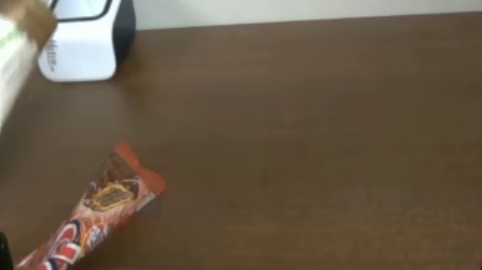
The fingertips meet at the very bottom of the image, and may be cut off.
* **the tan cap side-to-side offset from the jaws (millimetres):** left: 153
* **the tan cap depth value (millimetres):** 319
